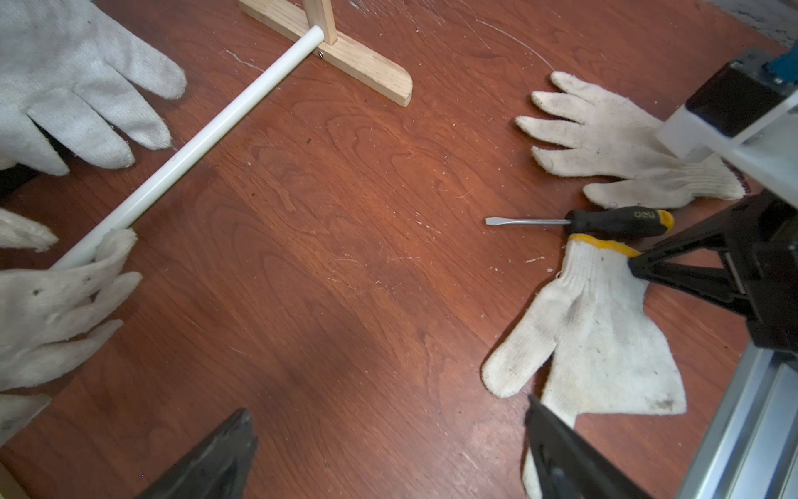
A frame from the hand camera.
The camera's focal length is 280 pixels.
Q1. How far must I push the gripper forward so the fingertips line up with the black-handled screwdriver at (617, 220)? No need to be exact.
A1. approximately 17cm

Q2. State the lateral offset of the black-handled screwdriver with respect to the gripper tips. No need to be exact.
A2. right: 19cm

